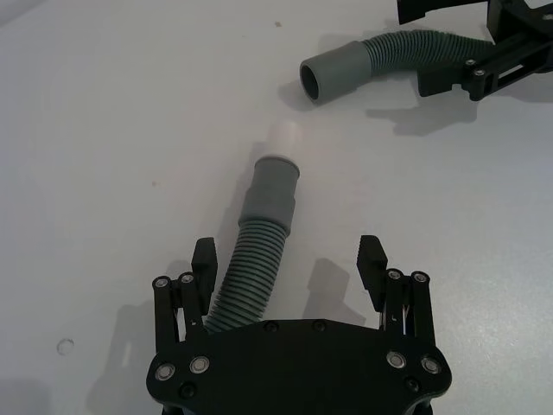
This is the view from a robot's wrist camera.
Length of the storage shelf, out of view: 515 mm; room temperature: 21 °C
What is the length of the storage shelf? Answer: 515 mm
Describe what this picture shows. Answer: A black gripper with two open fingers is over a ribbed hose with a smooth end, while another black gripper at the upper right holds a similar hose piece.
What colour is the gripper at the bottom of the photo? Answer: The gripper is black.
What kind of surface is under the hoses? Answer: A plain, whitish flat surface
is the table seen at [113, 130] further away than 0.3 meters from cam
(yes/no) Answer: no
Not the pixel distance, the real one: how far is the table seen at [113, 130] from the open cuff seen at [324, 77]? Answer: approximately 0.119 meters
